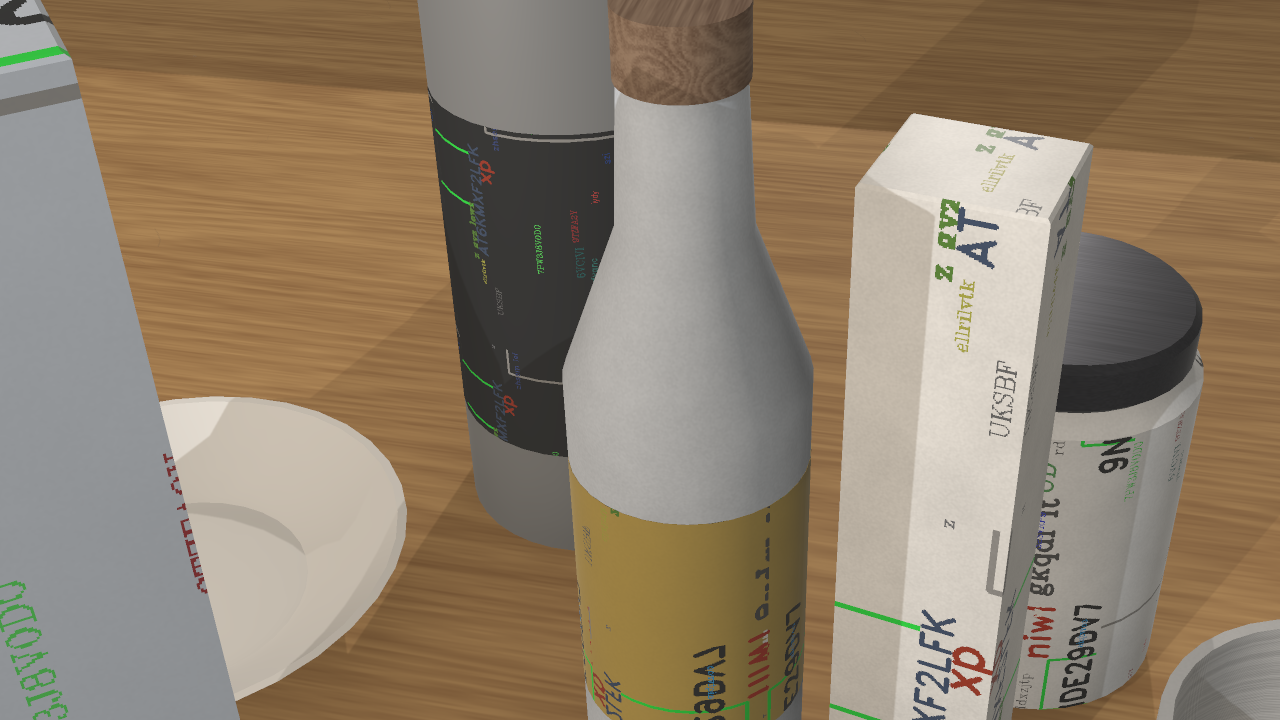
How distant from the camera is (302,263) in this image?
2.282ft

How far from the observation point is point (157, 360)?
25.06 inches

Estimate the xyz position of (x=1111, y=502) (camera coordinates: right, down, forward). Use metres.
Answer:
(0.124, 0.038, 0.417)

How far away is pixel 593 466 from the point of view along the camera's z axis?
0.37 metres

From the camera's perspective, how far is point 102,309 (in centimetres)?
17.6

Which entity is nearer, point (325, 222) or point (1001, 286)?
point (1001, 286)

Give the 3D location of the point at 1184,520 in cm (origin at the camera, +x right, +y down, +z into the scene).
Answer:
(18.4, 5.4, 53.5)

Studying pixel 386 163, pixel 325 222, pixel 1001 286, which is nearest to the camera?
pixel 1001 286

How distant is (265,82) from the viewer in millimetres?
855

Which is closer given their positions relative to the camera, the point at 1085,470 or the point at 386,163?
the point at 1085,470

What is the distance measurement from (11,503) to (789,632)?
9.91 inches

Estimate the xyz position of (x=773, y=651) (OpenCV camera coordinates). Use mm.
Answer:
(34, 74, 400)

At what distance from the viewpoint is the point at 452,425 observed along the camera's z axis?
23.38 inches

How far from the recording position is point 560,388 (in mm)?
495

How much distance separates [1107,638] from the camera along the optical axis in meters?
0.45

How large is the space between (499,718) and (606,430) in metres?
0.15

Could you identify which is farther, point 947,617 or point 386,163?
point 386,163

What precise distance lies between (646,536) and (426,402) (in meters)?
0.25

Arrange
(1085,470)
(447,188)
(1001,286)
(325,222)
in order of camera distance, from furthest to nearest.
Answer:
(325,222)
(447,188)
(1085,470)
(1001,286)

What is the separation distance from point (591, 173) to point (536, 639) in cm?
15.0

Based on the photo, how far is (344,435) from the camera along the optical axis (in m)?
0.55

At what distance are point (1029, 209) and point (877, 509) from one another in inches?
3.48

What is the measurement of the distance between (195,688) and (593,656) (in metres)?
0.21
